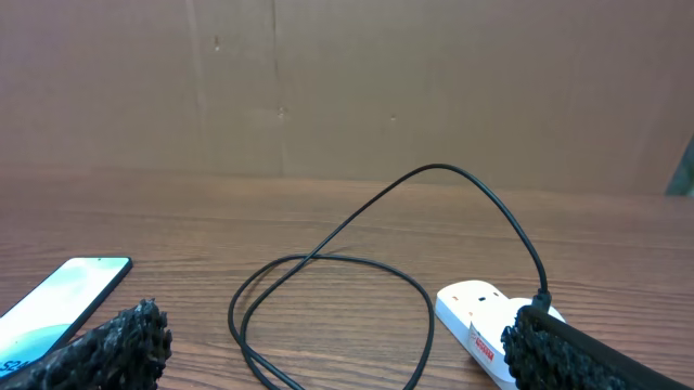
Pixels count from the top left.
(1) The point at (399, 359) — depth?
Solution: It's about 11.8 inches away.
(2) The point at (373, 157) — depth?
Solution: It's about 24.5 inches away.
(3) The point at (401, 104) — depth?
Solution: It's about 22.8 inches away.
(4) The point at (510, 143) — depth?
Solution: It's about 23.1 inches away.
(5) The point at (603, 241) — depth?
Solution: It's about 18.2 inches away.
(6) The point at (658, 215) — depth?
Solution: It's about 20.8 inches away.
